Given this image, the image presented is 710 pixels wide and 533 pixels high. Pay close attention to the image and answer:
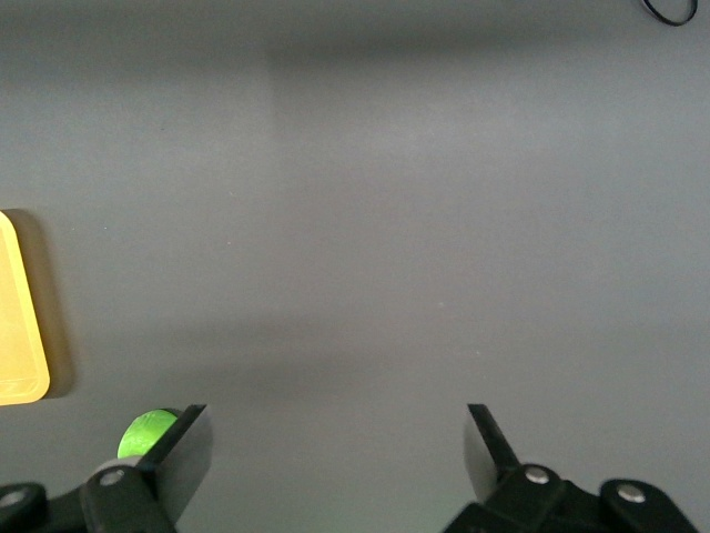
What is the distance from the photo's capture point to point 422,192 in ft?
1.809

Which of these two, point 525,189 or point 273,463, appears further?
point 273,463

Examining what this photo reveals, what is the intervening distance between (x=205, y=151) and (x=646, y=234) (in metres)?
0.582

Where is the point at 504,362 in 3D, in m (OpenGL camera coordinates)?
(0.202, -0.130, -0.591)

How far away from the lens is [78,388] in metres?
0.600

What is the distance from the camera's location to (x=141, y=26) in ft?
1.701

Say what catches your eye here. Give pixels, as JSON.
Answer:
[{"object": "apple", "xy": [145, 435]}]

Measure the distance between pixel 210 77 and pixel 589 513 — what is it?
0.572 metres

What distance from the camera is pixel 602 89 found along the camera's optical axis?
0.529 m

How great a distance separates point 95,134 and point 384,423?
541mm

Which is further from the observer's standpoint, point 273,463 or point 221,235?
point 273,463

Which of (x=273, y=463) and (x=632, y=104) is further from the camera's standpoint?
(x=273, y=463)

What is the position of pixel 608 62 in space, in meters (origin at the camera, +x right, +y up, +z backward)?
(0.309, 0.253, -0.523)

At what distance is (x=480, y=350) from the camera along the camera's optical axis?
58.7 centimetres

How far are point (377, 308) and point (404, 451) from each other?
21.6cm

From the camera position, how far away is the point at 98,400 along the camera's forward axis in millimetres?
603

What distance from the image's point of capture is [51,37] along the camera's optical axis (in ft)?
1.710

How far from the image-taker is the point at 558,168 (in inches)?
21.46
